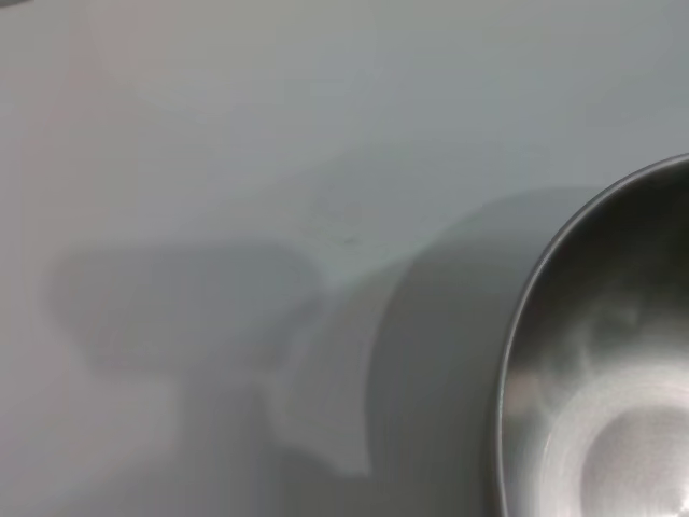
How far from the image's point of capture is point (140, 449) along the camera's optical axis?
256 mm

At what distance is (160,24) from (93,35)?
33mm

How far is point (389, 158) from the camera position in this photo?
317mm

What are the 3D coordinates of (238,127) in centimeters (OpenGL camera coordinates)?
(-4.7, 6.4, -31.5)

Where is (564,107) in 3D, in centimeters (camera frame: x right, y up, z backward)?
(11.7, 8.0, -34.1)

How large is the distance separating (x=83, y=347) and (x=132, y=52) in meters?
0.150

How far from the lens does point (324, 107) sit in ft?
1.064

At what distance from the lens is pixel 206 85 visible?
12.71 inches

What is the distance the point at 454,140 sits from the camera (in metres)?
0.326

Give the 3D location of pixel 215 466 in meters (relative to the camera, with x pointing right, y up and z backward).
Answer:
(-0.047, -0.080, -0.257)

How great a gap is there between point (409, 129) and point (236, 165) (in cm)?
8.7

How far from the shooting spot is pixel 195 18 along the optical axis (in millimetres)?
337

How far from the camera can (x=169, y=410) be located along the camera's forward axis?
0.263m

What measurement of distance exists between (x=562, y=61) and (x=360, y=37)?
109mm

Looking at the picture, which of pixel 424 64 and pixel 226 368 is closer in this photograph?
pixel 226 368

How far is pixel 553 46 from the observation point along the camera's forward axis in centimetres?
35.6

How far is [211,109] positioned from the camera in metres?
0.318

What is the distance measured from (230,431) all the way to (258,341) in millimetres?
39

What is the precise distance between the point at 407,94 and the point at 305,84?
0.052 metres
